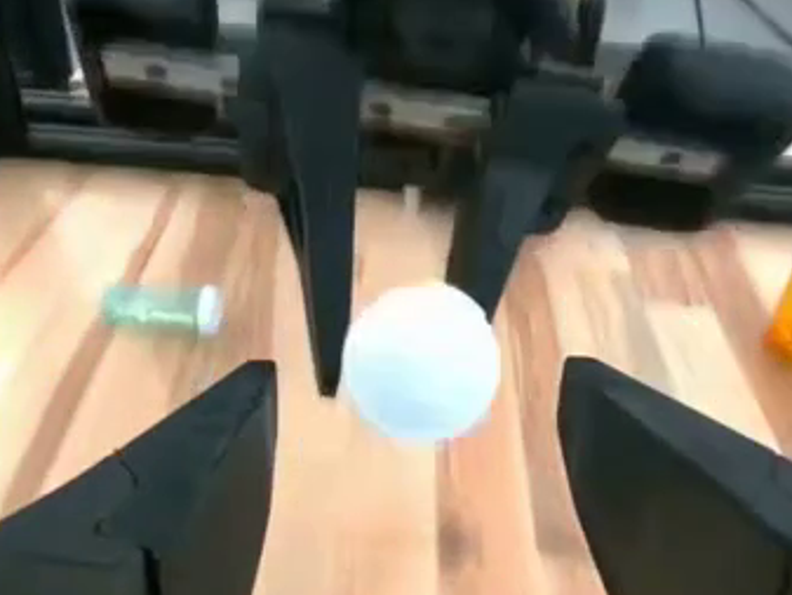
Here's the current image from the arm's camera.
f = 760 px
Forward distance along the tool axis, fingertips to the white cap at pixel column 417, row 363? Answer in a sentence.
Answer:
Ignoring sideways offset, the white cap at pixel column 417, row 363 is ahead of the fingertips along the gripper's pointing direction by 0.5 in.
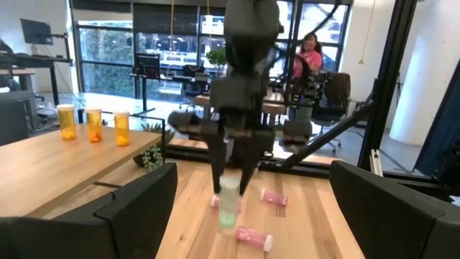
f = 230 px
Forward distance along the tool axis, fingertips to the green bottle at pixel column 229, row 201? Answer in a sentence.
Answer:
Ignoring sideways offset, the green bottle at pixel column 229, row 201 is ahead of the fingertips along the gripper's pointing direction by 5.4 in.
